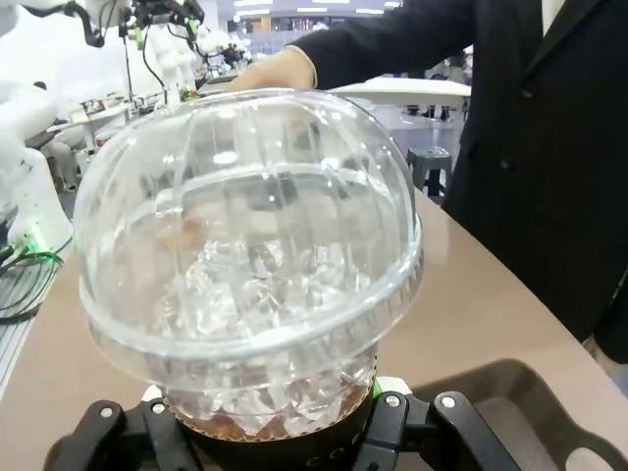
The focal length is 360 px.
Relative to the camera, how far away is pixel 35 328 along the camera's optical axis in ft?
1.068

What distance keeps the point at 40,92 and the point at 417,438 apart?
0.978 metres

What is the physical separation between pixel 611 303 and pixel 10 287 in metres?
1.156

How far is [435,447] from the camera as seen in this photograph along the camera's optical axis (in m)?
0.086

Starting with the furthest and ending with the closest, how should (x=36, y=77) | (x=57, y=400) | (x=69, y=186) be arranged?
(x=69, y=186) > (x=36, y=77) > (x=57, y=400)

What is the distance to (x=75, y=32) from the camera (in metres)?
1.827

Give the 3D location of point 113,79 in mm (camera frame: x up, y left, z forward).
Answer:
(1167, 1428, 2054)

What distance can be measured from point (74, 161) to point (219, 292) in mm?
3904

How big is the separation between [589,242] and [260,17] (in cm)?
646.4

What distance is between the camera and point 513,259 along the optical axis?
0.440m

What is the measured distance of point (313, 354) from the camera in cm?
6.7

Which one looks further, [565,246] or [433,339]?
[565,246]

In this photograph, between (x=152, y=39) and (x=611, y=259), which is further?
(x=152, y=39)

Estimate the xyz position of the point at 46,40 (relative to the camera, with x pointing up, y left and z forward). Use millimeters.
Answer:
(1503, 1977, 1756)

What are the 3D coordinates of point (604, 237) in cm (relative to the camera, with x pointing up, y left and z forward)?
(0.8, -34.4, 32.2)

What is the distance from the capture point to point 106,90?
2.025m

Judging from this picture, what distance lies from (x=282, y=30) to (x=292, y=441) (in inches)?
261.63

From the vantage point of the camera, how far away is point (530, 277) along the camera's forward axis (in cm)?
41.8

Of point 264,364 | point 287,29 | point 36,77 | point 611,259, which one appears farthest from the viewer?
point 287,29

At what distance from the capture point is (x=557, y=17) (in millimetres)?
272

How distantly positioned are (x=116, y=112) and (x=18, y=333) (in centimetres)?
209.5

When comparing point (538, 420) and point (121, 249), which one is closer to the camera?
point (121, 249)

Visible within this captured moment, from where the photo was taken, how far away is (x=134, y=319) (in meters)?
0.067
